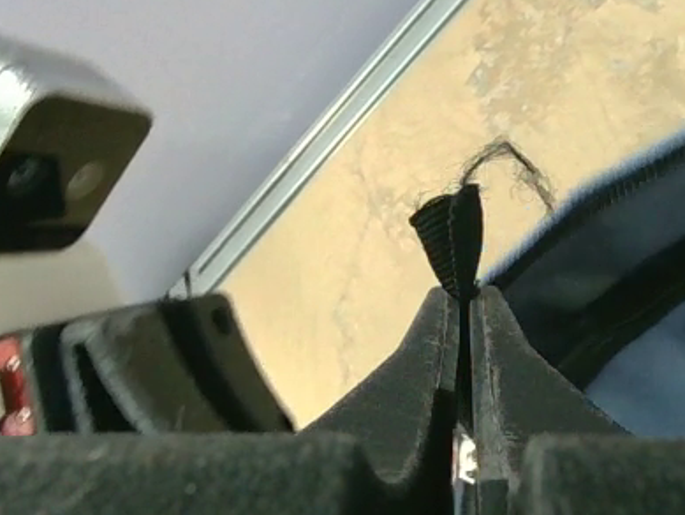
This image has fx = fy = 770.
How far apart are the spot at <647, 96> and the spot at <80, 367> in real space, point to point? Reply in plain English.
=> As the crow flies, the spot at <647, 96> to the spot at <80, 367> is 27.8 cm.
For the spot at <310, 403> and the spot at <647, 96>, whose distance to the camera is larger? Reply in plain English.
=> Depth comparison of the spot at <310, 403> and the spot at <647, 96>: the farther is the spot at <310, 403>.
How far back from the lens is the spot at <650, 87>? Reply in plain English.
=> Measured from the camera, the spot at <650, 87> is 33.8 cm away.
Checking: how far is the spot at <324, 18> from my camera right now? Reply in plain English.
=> The range from the camera to the spot at <324, 18> is 55.8 cm.
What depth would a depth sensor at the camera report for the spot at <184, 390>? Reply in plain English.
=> The camera sees the spot at <184, 390> at a depth of 17.6 cm.
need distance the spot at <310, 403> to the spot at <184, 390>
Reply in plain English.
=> Going straight from the spot at <310, 403> to the spot at <184, 390> covers 28.8 cm.
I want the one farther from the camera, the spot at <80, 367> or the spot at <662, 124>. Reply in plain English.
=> Comparing the spot at <80, 367> with the spot at <662, 124>, the object at greater depth is the spot at <662, 124>.
